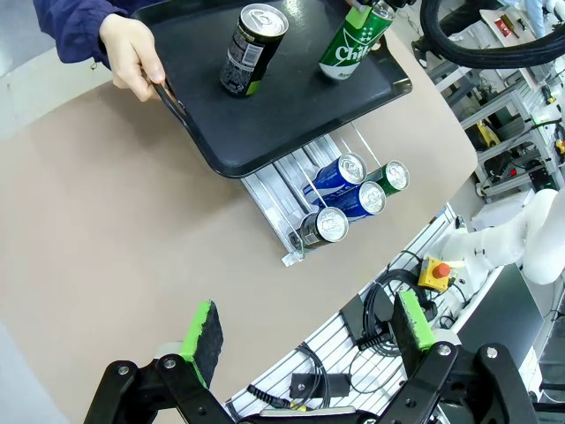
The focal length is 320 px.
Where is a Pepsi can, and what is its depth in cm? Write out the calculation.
Position in the image: (344, 174)
Endpoints: (326, 166), (342, 193)
Apparent size = √((342 − 326)² + (193 − 166)²) = 31 px
True size ≈ 4.9 cm
Depth = focal length × true size / apparent size = 320 × 4.9 / 31 = 50.6 cm
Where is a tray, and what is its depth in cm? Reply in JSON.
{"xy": [240, 134], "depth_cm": 41.3}
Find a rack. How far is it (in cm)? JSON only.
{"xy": [275, 187], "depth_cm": 57.3}
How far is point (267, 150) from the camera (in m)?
0.422
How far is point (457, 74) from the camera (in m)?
1.979
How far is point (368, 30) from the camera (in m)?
0.346
